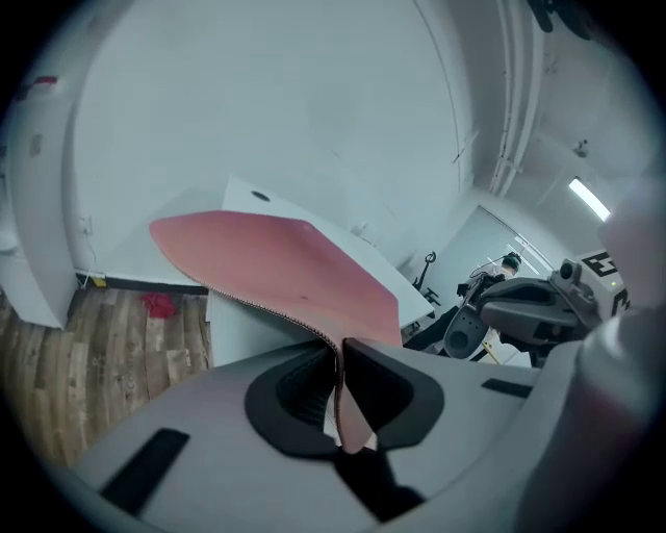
From the viewpoint, pixel (410,172) is farther than the desk at (244,198) by approximately 0.73 meters.
From the viewpoint, pixel (474,216) is farther than pixel (464,165) by approximately 0.75 meters.
From the viewpoint, pixel (453,163) is farther than pixel (222,152) by approximately 0.88 meters.
From the viewpoint, pixel (475,238) is farther than pixel (274,199) by approximately 1.69 meters.
The distance separating pixel (274,199) and the desk at (244,198) is roughly 0.17 meters.
distance from pixel (475,238) to pixel (474,216) is roughly 0.42 meters
Pixel (410,172) lies at a distance from pixel (464,165) of about 1.23 meters.
